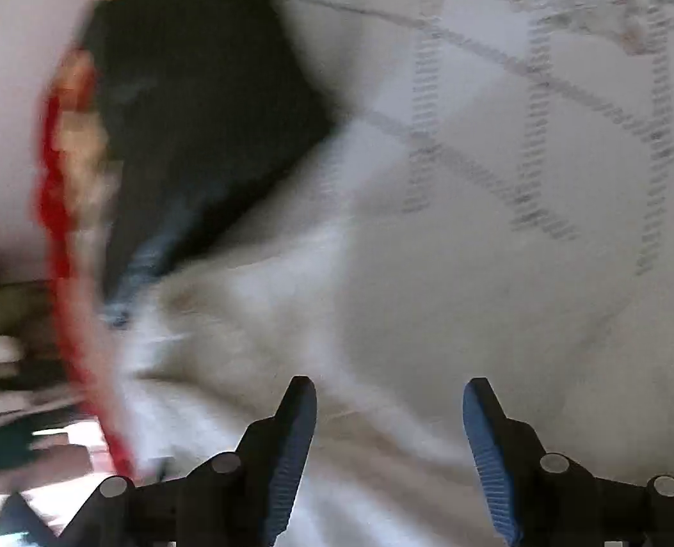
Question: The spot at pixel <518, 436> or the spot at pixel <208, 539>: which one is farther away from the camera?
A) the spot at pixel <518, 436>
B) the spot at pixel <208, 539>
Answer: A) the spot at pixel <518, 436>

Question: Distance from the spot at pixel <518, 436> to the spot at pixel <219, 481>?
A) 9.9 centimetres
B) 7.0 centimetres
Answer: B) 7.0 centimetres

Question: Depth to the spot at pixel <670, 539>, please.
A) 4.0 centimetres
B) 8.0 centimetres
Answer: A) 4.0 centimetres

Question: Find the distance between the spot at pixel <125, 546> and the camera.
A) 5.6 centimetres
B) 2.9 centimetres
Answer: A) 5.6 centimetres

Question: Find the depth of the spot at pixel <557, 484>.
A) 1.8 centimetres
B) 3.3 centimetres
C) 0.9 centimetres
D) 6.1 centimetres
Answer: D) 6.1 centimetres

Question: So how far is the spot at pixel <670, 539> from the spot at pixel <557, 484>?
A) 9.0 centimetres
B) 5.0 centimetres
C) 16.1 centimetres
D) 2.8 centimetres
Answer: D) 2.8 centimetres

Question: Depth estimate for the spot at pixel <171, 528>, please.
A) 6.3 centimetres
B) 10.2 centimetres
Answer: A) 6.3 centimetres

